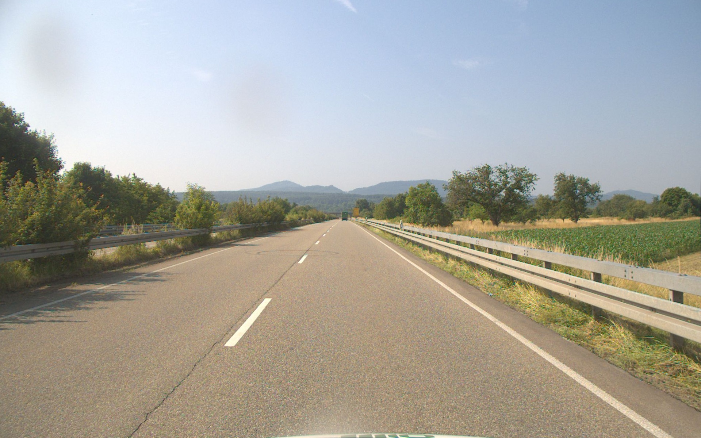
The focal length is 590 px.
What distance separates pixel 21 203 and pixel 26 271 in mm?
1665

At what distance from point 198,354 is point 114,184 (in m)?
78.2

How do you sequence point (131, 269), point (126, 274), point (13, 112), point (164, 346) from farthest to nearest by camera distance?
point (13, 112) → point (131, 269) → point (126, 274) → point (164, 346)

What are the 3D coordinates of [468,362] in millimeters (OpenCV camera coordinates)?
(1202, 1492, 6279)

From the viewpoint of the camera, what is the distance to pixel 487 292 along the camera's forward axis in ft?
40.5

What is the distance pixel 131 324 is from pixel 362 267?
377 inches

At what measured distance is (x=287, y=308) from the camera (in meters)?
9.86

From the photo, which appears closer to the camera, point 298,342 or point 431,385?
point 431,385

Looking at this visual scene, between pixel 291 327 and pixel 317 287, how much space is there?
4.42 m

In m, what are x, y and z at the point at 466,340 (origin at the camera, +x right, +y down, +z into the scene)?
(1.37, 1.49, 7.36)

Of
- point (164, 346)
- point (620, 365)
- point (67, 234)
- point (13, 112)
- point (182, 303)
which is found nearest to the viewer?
point (620, 365)

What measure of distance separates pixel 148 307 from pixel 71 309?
3.89ft

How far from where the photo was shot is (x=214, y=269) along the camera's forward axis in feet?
53.6

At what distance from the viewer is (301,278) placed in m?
14.4

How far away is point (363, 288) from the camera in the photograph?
12.4 metres

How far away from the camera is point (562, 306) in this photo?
31.1 feet

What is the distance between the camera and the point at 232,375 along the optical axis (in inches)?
228

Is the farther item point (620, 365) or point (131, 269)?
point (131, 269)

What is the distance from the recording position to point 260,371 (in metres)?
5.83

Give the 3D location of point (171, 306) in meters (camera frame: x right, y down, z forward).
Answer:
(-3.11, 1.46, 9.90)

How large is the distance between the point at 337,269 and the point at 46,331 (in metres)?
9.62

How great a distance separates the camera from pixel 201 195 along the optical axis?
29574 mm
